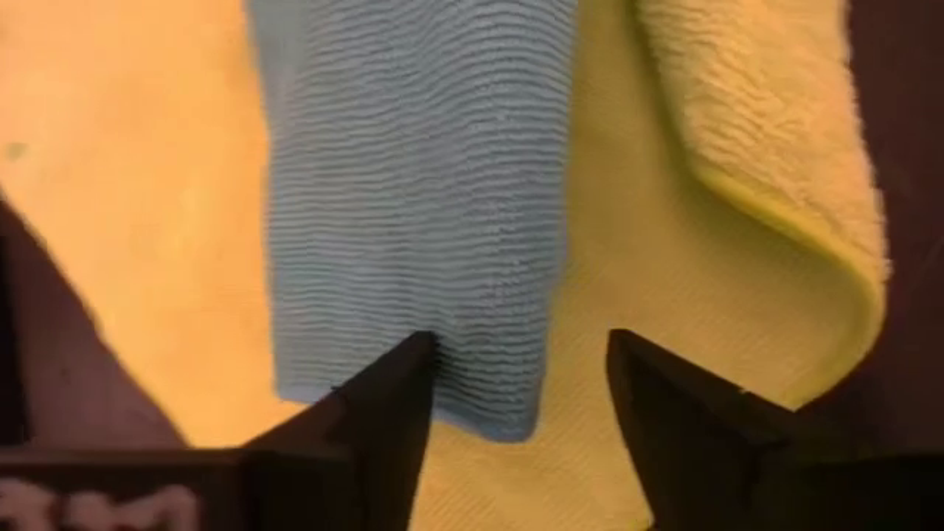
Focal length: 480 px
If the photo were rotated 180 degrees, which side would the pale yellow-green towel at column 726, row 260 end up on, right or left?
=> left
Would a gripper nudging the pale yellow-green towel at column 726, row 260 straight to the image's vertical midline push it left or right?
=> left
